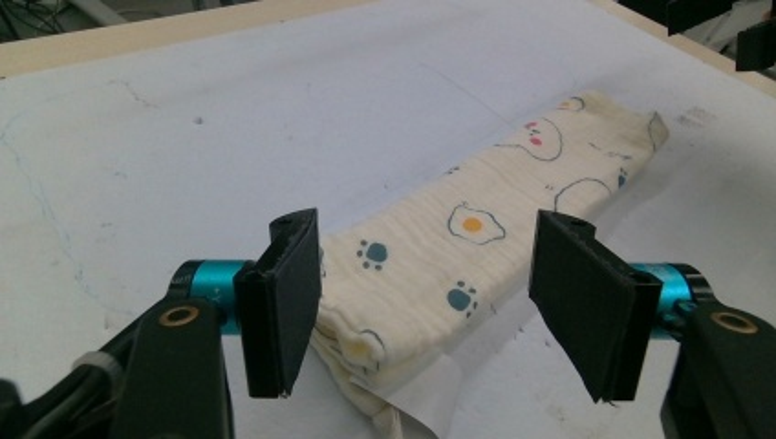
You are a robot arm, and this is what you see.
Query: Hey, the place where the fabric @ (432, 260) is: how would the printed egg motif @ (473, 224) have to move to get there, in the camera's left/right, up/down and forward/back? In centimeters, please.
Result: 2.3 cm left, 1.7 cm down, 1.9 cm back.
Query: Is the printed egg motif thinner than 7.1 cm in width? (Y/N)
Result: Y.
